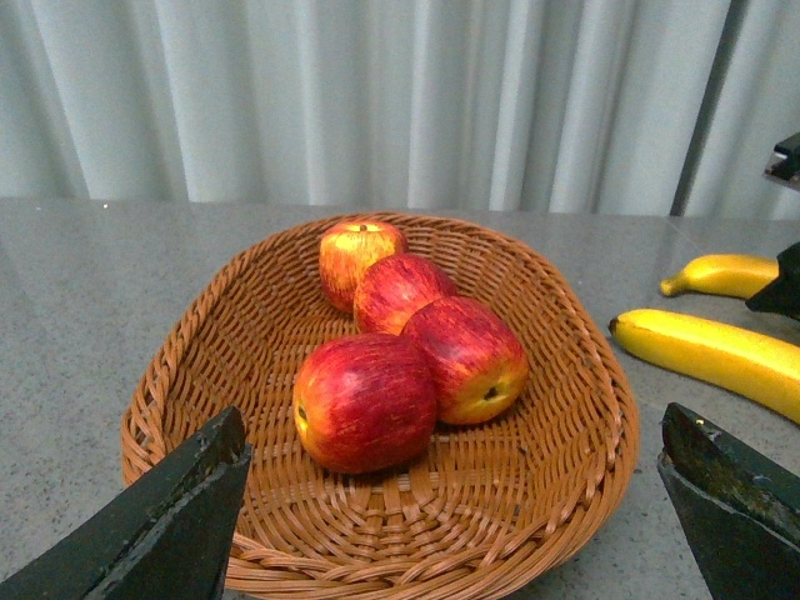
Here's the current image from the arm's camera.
how far the apples seen at 366,399 from gripper fingers
Give it in millimeters. 131 millimeters
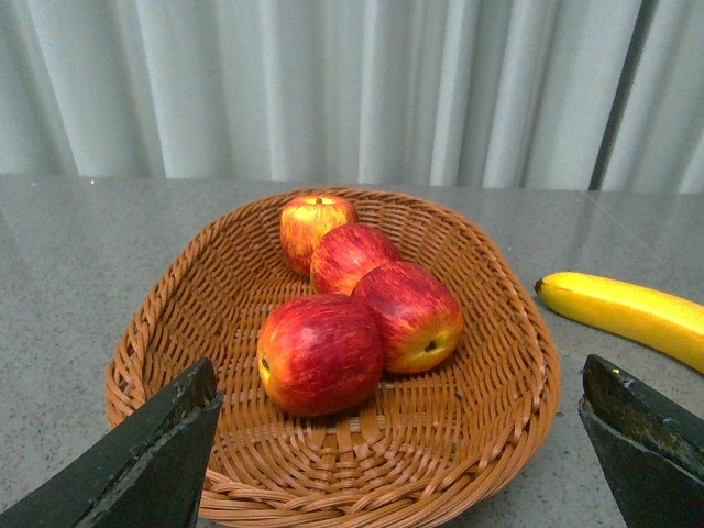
how far the apples seen at 322,352 from gripper fingers
Give it in millimeters. 131 millimeters
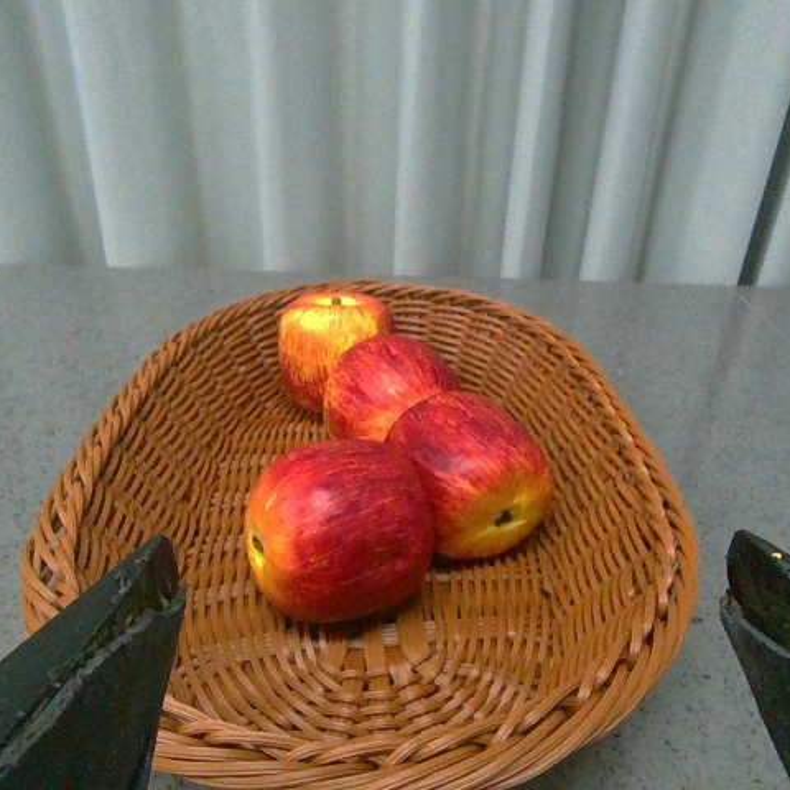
how far the apples seen at 343,527 from gripper fingers
Give it in millimeters. 132 millimeters
